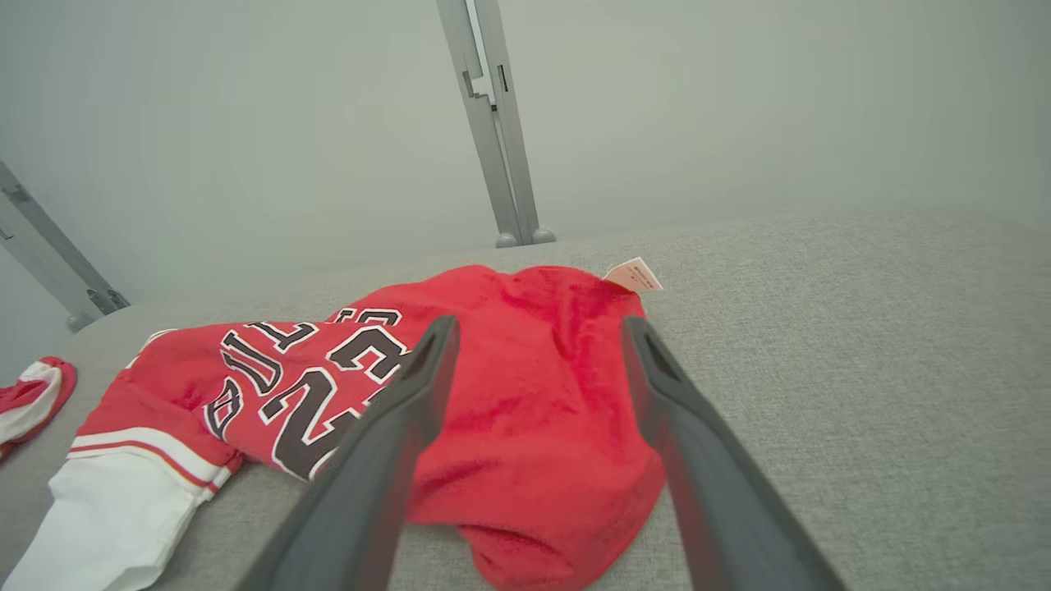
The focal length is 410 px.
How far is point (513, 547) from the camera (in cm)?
15.9
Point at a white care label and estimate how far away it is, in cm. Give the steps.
Pixel: (633, 276)
Endpoints: (606, 274), (654, 274)
Size in pixels = 654 - 606 = 48 px
Real size ≈ 2.8 cm
Distance = focal length × real size / size in pixels = 410 × 2.8 / 48 = 23.9 cm
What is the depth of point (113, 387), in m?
0.289
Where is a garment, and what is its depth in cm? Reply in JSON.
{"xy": [538, 469], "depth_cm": 17.1}
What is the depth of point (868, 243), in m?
0.320
